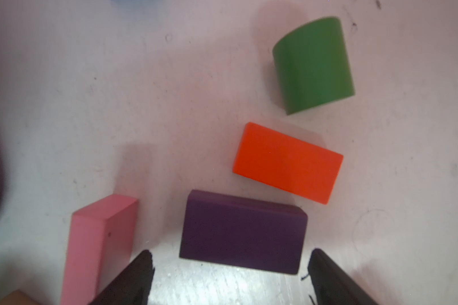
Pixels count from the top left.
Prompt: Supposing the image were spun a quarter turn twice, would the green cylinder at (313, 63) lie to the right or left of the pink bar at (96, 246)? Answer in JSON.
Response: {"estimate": "left"}

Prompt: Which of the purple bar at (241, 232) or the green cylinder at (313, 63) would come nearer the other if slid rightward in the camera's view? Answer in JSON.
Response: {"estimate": "the purple bar"}

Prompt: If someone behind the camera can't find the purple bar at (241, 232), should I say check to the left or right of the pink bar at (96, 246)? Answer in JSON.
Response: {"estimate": "right"}

